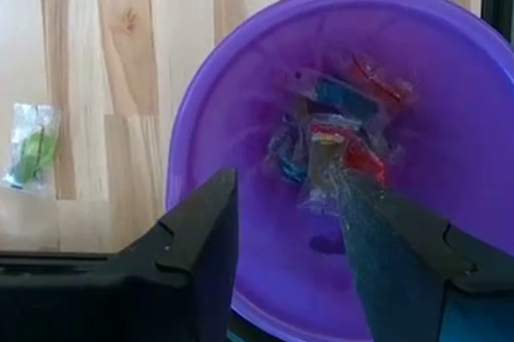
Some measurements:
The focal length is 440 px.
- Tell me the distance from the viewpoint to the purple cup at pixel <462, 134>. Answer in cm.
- 22.9 cm
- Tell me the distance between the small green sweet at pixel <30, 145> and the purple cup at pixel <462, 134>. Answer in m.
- 0.302 m
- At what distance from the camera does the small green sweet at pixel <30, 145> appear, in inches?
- 13.2 in
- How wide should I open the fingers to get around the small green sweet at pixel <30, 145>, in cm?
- 3.6 cm
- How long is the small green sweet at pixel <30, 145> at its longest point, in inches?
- 2.7 in
